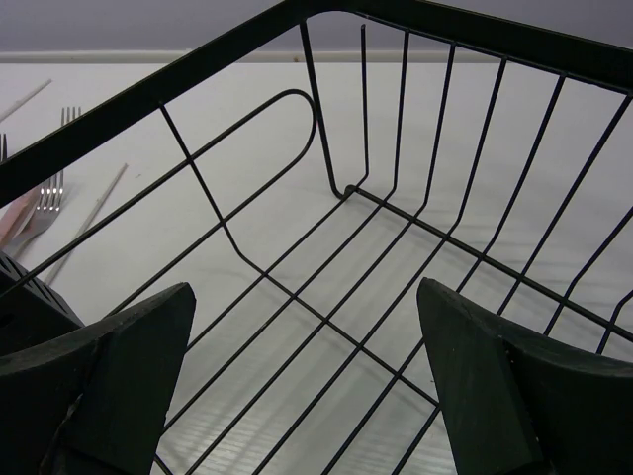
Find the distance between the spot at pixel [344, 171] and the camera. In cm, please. 34 cm
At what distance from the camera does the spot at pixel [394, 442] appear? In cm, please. 21 cm
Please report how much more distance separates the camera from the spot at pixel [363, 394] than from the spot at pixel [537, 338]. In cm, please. 14 cm
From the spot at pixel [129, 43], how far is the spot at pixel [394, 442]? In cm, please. 57 cm
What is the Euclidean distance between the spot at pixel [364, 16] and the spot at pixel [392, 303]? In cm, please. 17 cm
